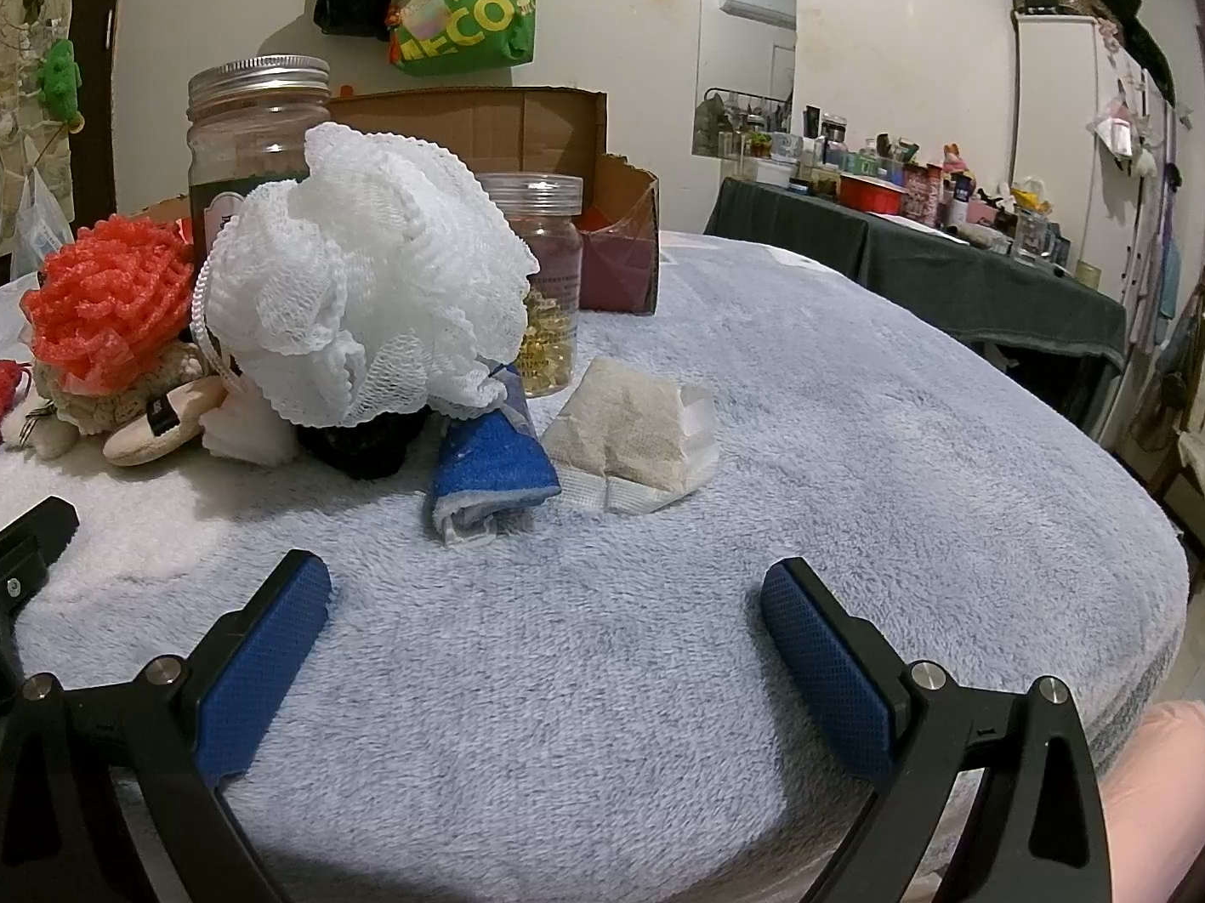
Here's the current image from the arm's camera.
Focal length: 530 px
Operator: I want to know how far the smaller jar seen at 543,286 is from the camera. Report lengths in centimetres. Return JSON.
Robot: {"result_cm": 17.5}
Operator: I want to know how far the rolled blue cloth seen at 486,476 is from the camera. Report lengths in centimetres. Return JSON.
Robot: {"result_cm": 11.9}
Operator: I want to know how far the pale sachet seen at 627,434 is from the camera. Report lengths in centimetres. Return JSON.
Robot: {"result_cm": 14.3}
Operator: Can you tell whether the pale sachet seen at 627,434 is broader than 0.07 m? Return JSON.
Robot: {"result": false}
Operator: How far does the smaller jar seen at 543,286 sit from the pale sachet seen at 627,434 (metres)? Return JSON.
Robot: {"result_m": 0.062}
